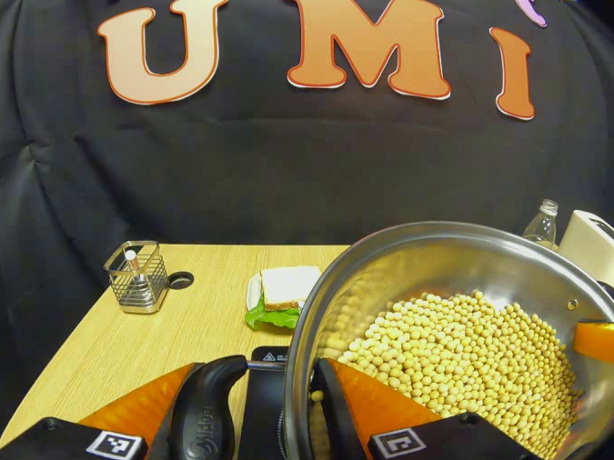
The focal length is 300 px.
Relative to the camera, pixel 446,149 sits at a depth of 62 centimetres.
Pixel 93,87 is at a depth of 47 centimetres.
The photo places pixel 437,153 at a depth of 63 centimetres.
Between pixel 236,51 and pixel 318,324, the greater distance from the camera belongs to pixel 236,51.
